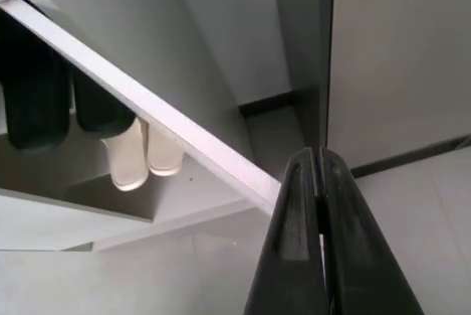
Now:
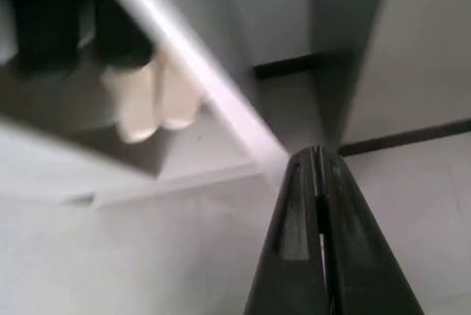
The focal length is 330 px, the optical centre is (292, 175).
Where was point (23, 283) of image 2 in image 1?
out of view
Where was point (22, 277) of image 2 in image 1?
out of view
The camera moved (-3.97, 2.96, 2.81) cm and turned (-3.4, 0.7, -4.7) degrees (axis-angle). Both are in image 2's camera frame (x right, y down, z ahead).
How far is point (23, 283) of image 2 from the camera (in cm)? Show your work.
Match in image 1: out of view, so can't triangulate
Depth ~ 86.6 cm
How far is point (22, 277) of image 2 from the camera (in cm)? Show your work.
Match in image 1: out of view, so can't triangulate
Depth ~ 86.9 cm
